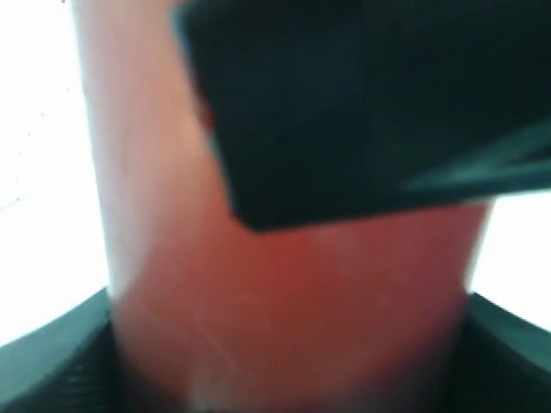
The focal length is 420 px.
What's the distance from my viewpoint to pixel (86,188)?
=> Roughly 540 millimeters from the viewpoint.
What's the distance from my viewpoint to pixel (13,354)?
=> Roughly 70 millimeters from the viewpoint.
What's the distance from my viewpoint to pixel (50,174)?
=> Roughly 540 millimeters from the viewpoint.
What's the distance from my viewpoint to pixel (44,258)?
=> Roughly 464 millimeters from the viewpoint.
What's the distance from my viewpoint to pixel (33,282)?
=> Roughly 442 millimeters from the viewpoint.
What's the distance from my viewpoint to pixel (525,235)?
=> Roughly 412 millimeters from the viewpoint.
